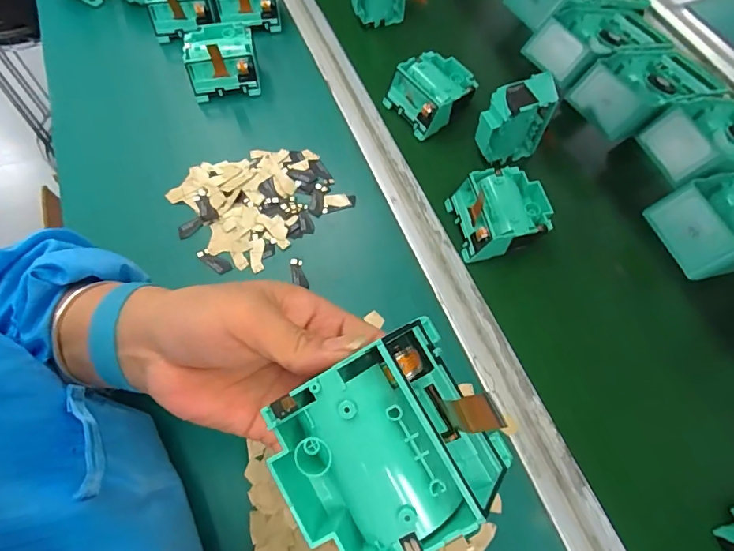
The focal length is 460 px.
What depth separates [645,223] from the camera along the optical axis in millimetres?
431

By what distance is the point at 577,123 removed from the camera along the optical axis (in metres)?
0.527

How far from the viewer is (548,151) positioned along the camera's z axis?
496mm

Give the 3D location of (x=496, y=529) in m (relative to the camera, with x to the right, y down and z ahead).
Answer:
(0.090, 0.177, 0.321)

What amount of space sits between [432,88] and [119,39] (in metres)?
0.447

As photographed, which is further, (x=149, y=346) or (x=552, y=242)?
(x=552, y=242)

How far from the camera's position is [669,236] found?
413 mm

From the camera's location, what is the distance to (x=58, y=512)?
19.6 cm

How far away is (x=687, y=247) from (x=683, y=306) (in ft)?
0.195

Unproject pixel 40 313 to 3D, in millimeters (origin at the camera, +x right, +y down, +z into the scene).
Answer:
(-177, 21, 249)

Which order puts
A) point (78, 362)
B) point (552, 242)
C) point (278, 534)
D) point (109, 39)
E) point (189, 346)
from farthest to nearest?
point (109, 39), point (552, 242), point (278, 534), point (78, 362), point (189, 346)

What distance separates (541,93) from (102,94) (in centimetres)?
62.0

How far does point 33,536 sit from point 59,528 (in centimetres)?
1.1

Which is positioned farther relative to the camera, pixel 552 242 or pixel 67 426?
pixel 552 242

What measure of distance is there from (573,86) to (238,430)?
0.484 m

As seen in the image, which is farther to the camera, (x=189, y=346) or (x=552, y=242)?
(x=552, y=242)

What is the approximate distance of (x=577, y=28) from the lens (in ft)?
1.796

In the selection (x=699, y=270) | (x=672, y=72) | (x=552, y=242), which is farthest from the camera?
(x=672, y=72)

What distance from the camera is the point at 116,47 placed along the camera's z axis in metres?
0.636

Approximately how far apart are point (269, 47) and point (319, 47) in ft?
0.257

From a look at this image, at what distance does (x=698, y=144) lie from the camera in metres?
0.440

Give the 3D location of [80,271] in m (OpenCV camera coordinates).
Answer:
(-0.161, -0.002, 0.259)

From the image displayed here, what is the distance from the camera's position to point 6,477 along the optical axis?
0.612 ft
